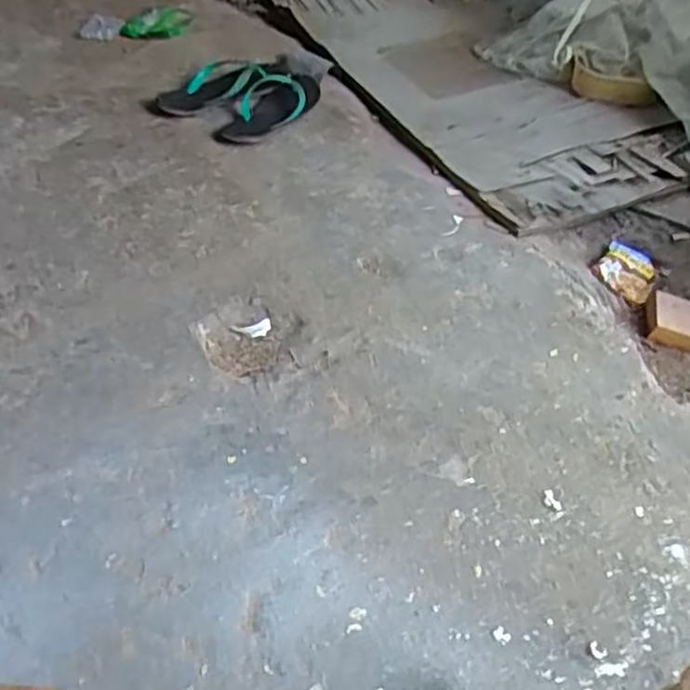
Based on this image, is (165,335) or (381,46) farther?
(381,46)

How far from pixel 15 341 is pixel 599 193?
3.370ft

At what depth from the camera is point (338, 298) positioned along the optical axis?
1.10 meters

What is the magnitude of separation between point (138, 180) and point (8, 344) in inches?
16.42

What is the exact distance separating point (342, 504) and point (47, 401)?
0.40 m

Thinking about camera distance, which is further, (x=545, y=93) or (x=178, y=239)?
(x=545, y=93)

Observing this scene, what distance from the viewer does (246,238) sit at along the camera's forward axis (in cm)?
118.1

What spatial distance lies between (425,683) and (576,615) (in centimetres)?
18.2

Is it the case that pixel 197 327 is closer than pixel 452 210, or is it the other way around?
pixel 197 327

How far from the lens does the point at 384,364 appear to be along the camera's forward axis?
3.325 feet

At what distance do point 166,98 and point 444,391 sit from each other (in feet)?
2.82

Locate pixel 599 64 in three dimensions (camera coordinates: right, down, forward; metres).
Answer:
(0.547, -0.603, 1.580)

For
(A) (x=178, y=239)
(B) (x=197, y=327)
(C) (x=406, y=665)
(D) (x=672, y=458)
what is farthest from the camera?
(A) (x=178, y=239)

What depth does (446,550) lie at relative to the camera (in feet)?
2.67

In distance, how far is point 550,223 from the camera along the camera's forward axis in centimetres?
127.0

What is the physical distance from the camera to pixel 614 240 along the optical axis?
1299 mm

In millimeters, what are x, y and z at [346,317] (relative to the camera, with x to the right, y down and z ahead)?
(2, -40, 1064)

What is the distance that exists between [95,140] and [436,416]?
86.1 centimetres

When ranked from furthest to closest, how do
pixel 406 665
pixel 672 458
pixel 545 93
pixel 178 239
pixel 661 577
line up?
pixel 545 93
pixel 178 239
pixel 672 458
pixel 661 577
pixel 406 665

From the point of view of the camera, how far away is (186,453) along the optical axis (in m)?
0.88

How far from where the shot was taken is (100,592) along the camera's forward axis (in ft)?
2.48

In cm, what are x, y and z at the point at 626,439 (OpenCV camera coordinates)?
(36.5, 12.3, 95.5)

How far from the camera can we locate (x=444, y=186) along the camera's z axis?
1.33 m
